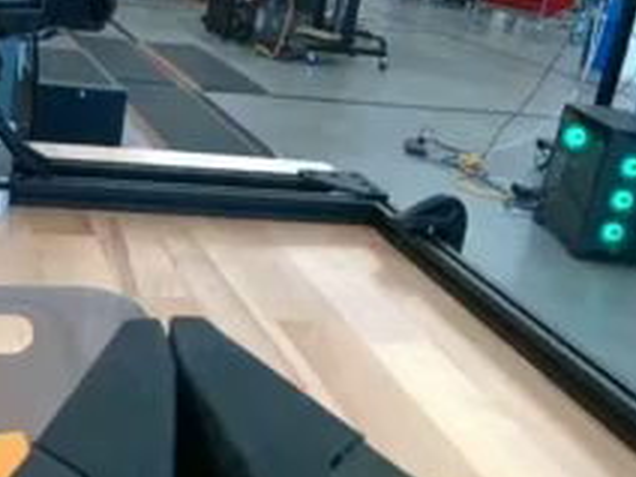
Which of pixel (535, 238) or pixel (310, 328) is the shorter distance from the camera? pixel (310, 328)
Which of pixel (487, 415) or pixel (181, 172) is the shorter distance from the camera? pixel (487, 415)
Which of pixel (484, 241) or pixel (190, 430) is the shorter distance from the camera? pixel (190, 430)
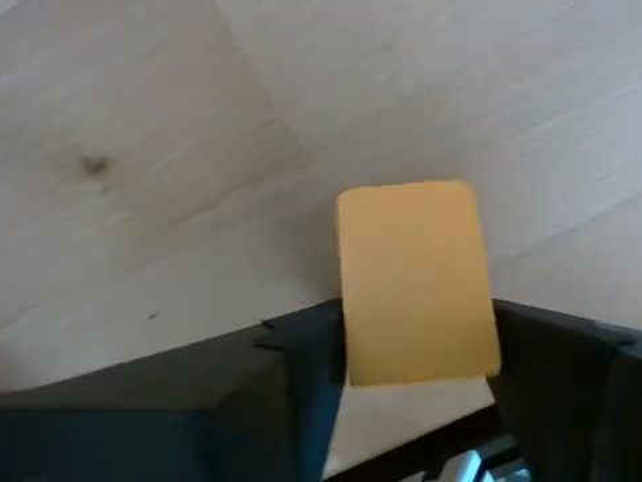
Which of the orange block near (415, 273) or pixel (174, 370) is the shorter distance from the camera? pixel (174, 370)
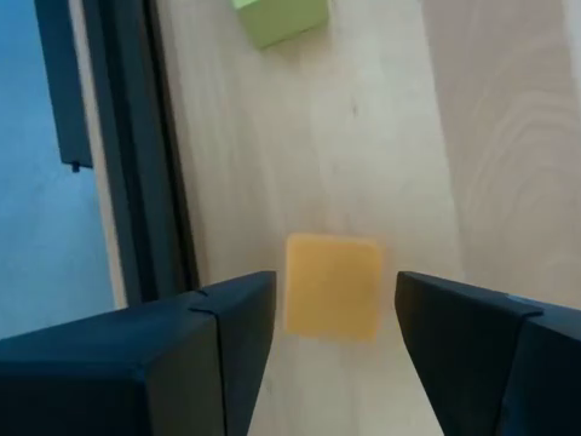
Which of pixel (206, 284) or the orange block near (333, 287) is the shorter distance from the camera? orange block near (333, 287)
